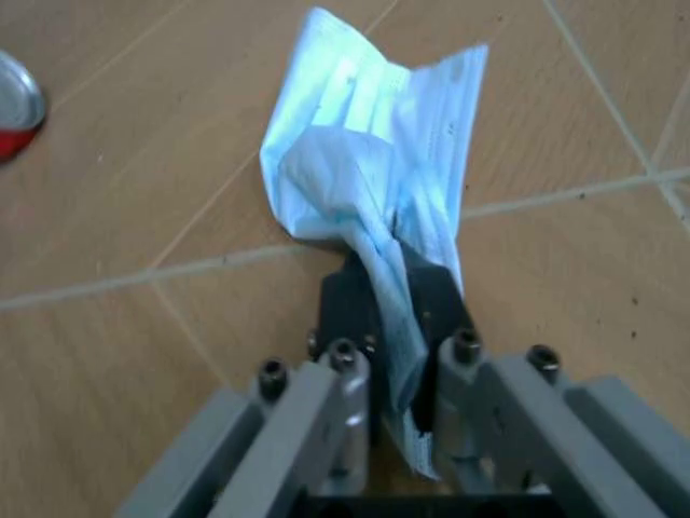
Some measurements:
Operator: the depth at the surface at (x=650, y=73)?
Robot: Around 158mm.
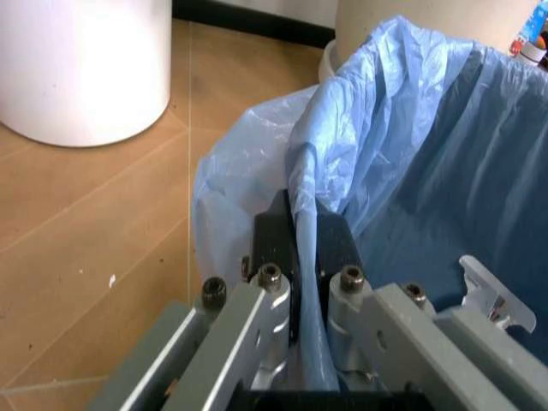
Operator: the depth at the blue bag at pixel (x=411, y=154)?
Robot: Around 175mm.
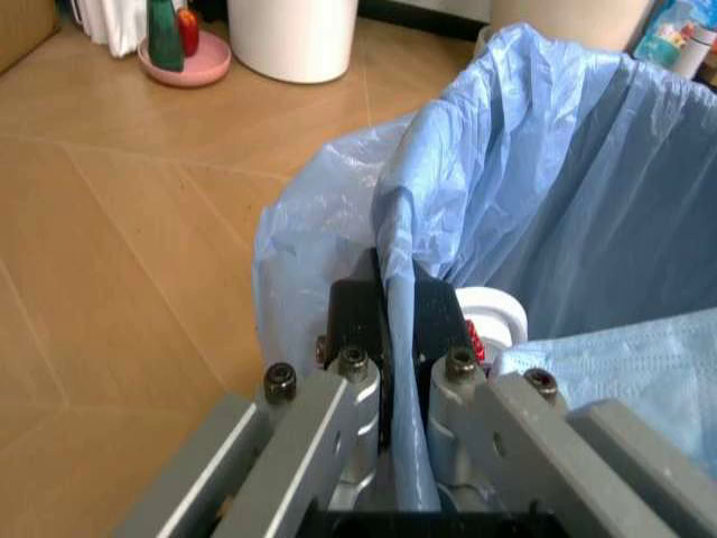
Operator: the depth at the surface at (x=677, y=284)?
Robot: Around 203mm.
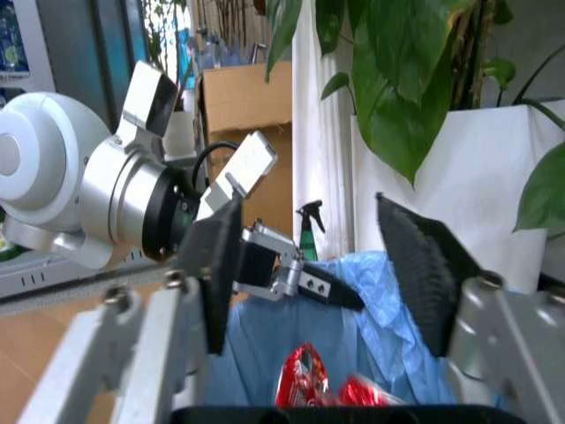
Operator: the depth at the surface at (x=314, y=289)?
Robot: Around 253mm.
